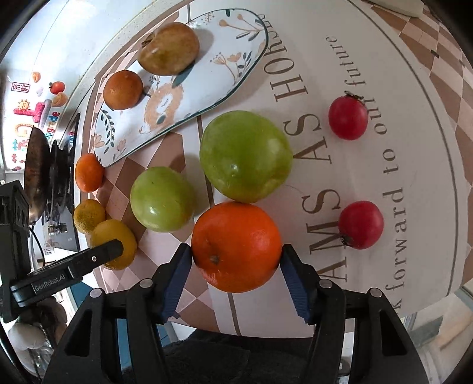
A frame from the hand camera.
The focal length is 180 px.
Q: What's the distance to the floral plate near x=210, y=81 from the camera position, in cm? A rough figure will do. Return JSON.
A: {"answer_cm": 15}
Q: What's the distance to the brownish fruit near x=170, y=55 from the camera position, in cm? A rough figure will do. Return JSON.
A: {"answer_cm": 13}
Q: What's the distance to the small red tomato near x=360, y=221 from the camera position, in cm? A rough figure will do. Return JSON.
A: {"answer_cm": 9}
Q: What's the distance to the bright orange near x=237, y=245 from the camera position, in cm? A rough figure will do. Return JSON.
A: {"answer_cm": 9}
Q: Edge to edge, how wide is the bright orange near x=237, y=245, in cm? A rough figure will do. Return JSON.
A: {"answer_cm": 5}
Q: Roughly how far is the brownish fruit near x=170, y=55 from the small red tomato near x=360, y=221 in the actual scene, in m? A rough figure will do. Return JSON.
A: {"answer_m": 0.21}
